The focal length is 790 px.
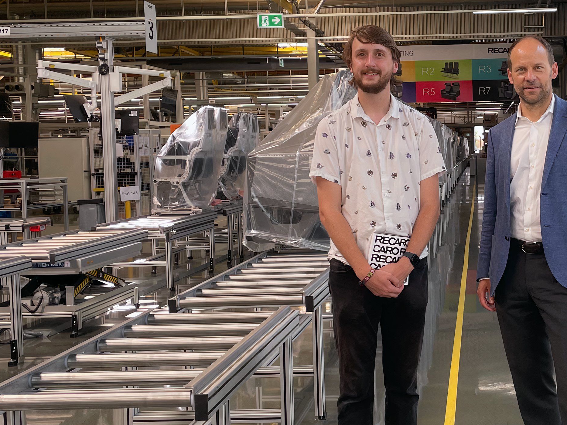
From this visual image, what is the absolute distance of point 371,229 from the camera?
98.5 inches

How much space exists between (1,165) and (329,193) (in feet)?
32.5

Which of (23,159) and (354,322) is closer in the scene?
(354,322)

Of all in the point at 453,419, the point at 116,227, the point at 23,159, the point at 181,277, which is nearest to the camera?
the point at 453,419

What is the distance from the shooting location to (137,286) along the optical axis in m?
7.21

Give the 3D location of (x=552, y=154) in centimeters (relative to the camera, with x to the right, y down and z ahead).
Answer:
(83, -18, 239)

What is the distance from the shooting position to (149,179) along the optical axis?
12.8 metres

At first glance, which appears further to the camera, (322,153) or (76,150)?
(76,150)

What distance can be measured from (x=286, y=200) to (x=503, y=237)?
369cm

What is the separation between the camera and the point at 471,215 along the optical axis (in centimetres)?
1480

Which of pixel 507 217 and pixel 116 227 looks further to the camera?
pixel 116 227

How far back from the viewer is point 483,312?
611 centimetres

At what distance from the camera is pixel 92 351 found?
9.17ft

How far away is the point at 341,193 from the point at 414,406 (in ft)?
2.49

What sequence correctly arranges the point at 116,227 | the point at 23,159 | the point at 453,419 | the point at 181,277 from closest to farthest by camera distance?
the point at 453,419, the point at 116,227, the point at 181,277, the point at 23,159

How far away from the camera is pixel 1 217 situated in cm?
1103

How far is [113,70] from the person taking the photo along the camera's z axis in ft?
29.5

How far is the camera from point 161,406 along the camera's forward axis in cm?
203

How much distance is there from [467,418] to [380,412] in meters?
0.41

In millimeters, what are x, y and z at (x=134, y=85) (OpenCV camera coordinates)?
(-4350, -3718, 23726)

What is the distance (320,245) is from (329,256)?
10.9 feet

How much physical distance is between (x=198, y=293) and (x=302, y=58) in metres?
17.7

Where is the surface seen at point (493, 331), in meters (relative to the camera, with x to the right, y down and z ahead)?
(1.46, 0.83, 5.41)
